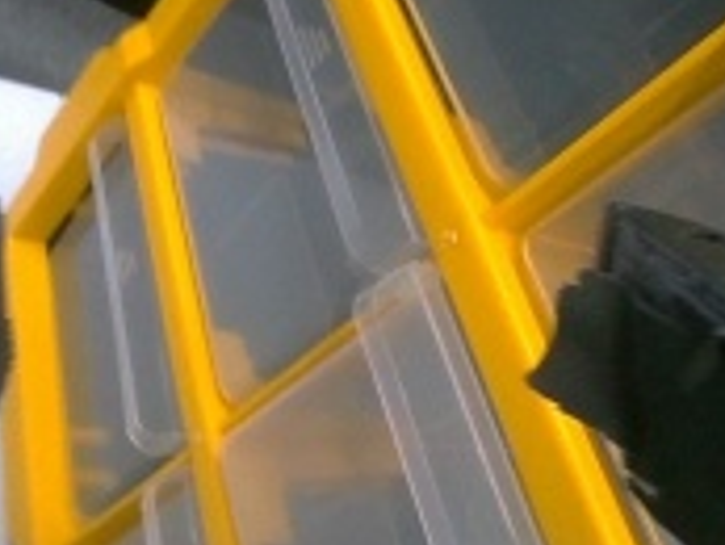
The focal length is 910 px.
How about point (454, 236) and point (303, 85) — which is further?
point (303, 85)

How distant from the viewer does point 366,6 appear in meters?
0.21

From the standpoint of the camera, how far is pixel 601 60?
0.553ft

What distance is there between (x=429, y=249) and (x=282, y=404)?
58mm

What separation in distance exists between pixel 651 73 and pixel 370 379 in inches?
3.19

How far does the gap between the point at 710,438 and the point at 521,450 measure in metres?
0.08

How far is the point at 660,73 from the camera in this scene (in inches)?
6.31

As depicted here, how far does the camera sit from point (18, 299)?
0.33m

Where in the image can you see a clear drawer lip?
(429, 341)

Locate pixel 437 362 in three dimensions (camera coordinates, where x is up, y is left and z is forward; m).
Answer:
(-0.016, -0.013, 0.172)

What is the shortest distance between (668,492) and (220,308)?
165 mm

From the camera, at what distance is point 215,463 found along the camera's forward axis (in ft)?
0.76

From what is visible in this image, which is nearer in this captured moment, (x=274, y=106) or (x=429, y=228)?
(x=429, y=228)

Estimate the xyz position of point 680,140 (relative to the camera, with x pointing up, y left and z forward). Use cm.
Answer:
(2.2, -5.1, 15.8)

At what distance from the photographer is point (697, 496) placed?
0.09m

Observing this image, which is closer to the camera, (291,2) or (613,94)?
(613,94)

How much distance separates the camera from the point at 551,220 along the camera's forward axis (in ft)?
0.57

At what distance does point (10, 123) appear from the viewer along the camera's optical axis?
398 millimetres
